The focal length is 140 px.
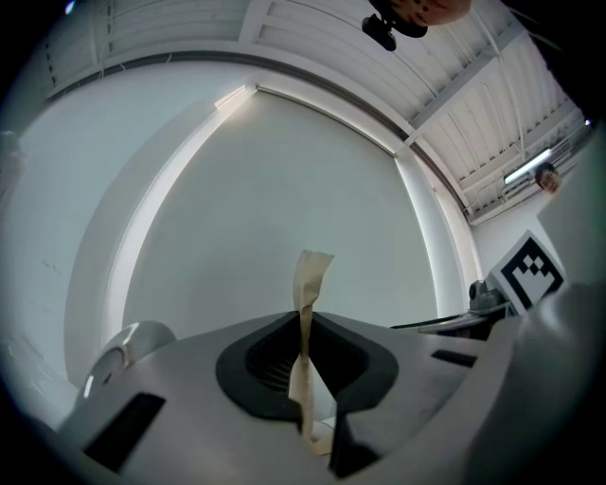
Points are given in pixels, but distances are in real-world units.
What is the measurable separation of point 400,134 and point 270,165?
1.88 meters

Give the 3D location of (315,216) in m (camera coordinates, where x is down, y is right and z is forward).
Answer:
(-0.098, 0.048, 0.536)

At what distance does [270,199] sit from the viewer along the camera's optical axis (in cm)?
48.0

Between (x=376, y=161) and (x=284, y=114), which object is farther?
(x=376, y=161)

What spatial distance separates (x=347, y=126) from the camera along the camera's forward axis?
44.52 inches

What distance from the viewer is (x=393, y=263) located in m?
0.65

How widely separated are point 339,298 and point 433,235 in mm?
1110

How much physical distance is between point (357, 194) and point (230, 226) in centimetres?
63.8

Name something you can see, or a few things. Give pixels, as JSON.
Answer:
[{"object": "tan paper packet", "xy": [310, 295]}]

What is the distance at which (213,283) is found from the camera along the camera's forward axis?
1.045 feet

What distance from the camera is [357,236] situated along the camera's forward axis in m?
0.60

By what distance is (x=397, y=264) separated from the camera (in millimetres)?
663

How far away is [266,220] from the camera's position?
0.44 metres

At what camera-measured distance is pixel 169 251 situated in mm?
296

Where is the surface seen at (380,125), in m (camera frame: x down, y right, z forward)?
(-1.180, 0.777, 1.098)

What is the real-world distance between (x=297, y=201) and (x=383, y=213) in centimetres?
54.6

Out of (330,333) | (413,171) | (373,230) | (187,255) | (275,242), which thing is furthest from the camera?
(413,171)

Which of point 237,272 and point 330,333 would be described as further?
point 237,272
